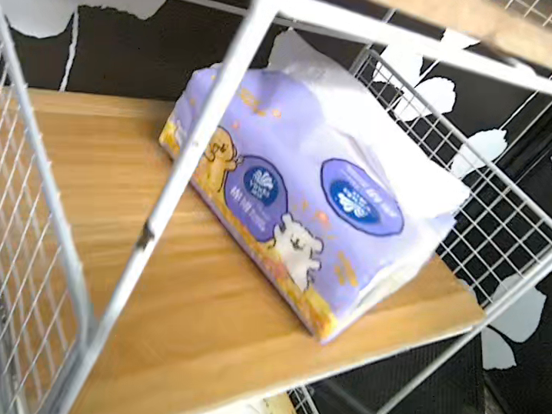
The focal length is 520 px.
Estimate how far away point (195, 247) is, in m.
0.27
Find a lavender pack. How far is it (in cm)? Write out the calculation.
Location: (310, 196)
Edges: (250, 257), (389, 115)
Size in pixels = sqrt((389 - 250)**2 + (257 - 115)**2) = 199 px
Actual size ~ 9.7 cm
Depth = focal length * actual size / size in pixels = 520 * 9.7 / 199 = 25.3 cm
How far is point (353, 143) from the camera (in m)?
0.25
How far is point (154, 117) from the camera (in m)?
0.34
